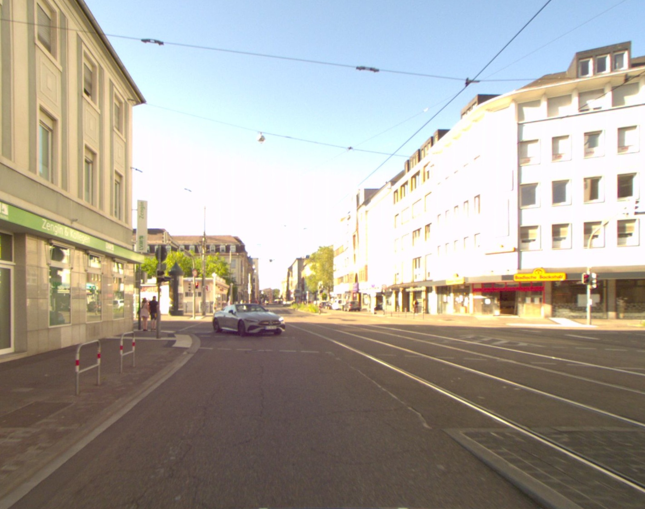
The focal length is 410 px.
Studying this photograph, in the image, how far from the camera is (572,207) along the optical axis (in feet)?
105

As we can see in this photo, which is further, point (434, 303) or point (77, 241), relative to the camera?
point (434, 303)

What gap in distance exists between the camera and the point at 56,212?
1169 centimetres

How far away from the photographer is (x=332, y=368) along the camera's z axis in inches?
370

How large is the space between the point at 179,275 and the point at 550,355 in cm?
3384

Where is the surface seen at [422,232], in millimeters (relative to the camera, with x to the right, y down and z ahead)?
(10441, -2184, 48028)

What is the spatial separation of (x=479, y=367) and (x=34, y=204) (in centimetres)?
1198

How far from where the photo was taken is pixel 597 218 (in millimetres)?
31427

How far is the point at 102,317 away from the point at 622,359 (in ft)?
53.3

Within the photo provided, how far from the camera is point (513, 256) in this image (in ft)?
107

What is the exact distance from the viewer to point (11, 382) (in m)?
7.15

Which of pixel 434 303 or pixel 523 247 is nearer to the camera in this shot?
pixel 523 247

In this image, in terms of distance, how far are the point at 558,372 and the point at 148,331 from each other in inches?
697

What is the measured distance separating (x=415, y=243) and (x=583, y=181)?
19774 millimetres

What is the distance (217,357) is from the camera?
37.2ft

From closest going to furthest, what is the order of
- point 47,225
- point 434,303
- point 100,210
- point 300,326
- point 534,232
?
point 47,225
point 100,210
point 300,326
point 534,232
point 434,303

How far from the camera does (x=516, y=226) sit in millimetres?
32610

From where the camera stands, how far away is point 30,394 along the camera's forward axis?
638cm

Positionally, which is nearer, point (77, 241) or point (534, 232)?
point (77, 241)

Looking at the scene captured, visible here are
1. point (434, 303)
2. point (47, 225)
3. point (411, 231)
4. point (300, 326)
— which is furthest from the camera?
point (411, 231)

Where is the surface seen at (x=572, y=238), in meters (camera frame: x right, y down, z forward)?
(16.83, -0.83, 31.68)

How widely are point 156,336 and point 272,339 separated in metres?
5.27

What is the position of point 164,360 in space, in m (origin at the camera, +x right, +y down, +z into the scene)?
(-4.37, 2.91, 10.57)
